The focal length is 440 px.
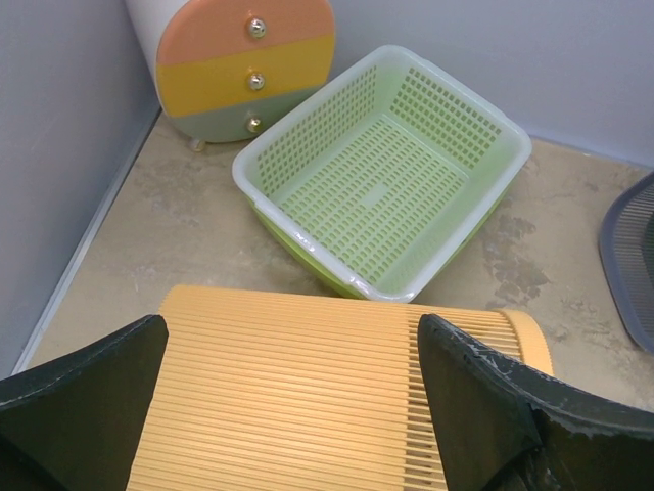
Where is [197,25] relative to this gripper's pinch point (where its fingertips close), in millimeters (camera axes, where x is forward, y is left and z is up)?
(307, 124, 255)

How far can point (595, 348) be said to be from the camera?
0.605 metres

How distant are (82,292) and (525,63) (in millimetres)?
707

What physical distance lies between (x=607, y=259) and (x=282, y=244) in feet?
1.609

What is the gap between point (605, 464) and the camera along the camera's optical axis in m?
0.056

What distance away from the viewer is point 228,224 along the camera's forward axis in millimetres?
602

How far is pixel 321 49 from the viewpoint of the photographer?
22.09 inches

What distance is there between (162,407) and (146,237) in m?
0.304

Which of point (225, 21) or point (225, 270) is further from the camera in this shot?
point (225, 270)

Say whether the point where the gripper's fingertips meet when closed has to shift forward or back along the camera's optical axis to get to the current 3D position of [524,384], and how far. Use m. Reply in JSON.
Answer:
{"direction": "back", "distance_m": 0.060}

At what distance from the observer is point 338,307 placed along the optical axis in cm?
38.0

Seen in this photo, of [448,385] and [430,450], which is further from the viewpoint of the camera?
[430,450]

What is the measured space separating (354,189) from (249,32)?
25.9 cm

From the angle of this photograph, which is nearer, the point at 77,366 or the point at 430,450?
the point at 77,366

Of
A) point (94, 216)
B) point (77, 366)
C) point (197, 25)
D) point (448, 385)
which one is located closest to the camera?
point (77, 366)

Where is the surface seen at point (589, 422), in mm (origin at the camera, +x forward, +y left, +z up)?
(62, -37, -25)

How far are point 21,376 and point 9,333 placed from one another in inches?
20.32

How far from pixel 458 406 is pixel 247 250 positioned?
0.501m

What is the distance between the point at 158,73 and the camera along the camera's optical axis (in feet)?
1.592

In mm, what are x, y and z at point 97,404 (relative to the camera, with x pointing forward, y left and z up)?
(97, 52, -36)

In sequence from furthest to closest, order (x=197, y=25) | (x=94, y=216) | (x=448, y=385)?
(x=94, y=216)
(x=197, y=25)
(x=448, y=385)

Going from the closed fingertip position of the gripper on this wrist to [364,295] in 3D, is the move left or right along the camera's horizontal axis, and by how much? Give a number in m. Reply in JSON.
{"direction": "right", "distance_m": 0.051}

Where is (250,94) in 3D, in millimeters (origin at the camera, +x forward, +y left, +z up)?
(570, 99, 195)

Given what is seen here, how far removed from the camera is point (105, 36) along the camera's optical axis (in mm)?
548

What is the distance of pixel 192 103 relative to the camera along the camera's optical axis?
54.1 centimetres

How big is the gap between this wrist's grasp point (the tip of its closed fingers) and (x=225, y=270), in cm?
44.1

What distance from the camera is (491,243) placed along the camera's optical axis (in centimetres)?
65.5
